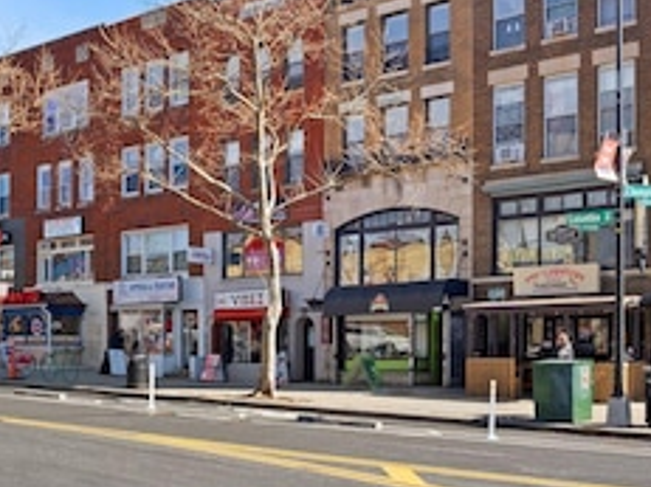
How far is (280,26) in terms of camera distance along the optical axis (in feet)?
97.7

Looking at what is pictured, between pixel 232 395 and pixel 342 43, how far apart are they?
43.3 feet

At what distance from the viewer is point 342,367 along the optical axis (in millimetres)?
32970

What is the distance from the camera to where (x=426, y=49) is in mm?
32405

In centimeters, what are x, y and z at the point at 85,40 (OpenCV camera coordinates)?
(-1014, -863, 4377)

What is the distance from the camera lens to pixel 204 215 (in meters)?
38.4

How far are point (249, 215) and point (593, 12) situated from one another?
13458 millimetres

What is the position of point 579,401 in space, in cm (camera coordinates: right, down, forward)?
(492, 305, 1981)

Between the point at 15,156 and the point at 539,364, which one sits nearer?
the point at 539,364

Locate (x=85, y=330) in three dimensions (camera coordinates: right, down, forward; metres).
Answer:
(-9.86, 3.59, 42.68)

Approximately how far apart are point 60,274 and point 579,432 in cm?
3037

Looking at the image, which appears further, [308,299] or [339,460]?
[308,299]

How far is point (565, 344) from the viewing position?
23462 mm

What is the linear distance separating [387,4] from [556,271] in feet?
36.0

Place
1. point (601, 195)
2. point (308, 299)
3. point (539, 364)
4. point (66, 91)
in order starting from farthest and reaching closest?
1. point (66, 91)
2. point (308, 299)
3. point (601, 195)
4. point (539, 364)

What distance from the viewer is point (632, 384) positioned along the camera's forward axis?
2565 centimetres

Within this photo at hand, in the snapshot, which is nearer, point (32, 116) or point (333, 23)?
point (333, 23)

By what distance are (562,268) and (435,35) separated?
29.8ft

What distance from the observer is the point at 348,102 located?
31.5 meters

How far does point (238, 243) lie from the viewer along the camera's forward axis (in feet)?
122

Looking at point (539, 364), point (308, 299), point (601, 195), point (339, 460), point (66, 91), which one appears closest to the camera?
point (339, 460)

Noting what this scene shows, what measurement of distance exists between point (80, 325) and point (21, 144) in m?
9.69

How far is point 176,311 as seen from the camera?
38.8 metres
